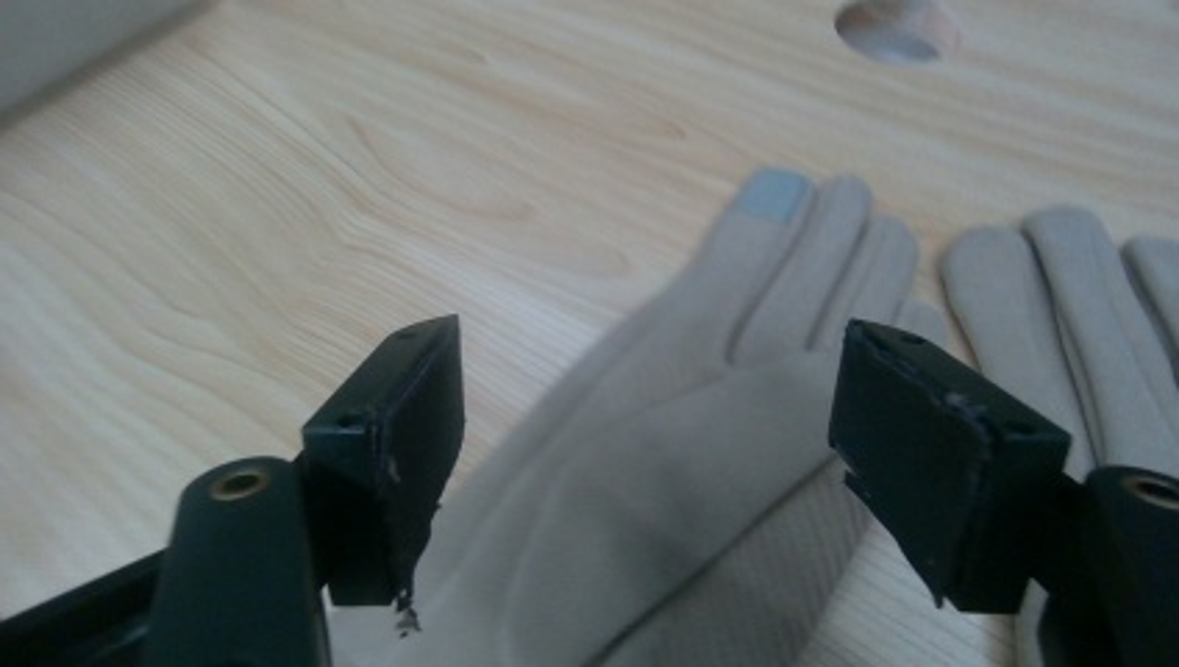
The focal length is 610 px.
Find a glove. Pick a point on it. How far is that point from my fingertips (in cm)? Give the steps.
Where the fingertips would meet: at (636, 368), depth ≈ 11.2 cm
Glove: at (668, 446), depth ≈ 14.5 cm
Forward = object depth - fingertip depth = 14.5 - 11.2 = 3.3 cm
Right of the fingertips ≈ 1.0 cm
Down from the fingertips ≈ 2.1 cm
Total distance = sqrt(forward^2 + right^2 + down^2) = sqrt(3.3^2 + 1.0^2 + 2.1^2) = 4.0 cm
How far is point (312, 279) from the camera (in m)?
0.204
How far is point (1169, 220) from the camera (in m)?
0.189
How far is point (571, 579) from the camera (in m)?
0.139
